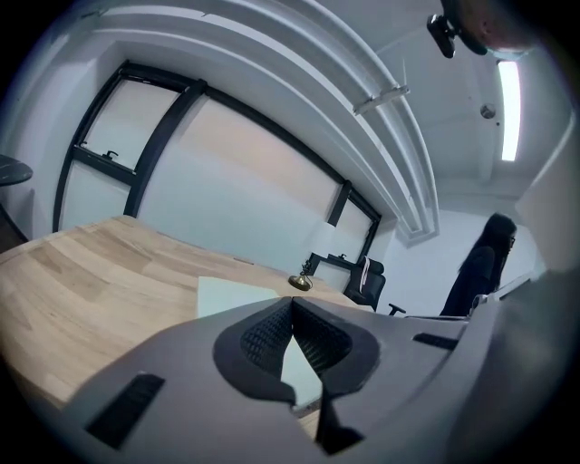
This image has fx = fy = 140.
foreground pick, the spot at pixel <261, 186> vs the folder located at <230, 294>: the folder located at <230, 294>
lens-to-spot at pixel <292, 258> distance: 129 centimeters
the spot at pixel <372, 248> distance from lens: 172 centimeters
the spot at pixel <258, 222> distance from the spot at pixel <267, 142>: 65 centimeters
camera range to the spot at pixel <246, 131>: 89 centimeters
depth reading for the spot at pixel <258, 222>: 108 centimeters
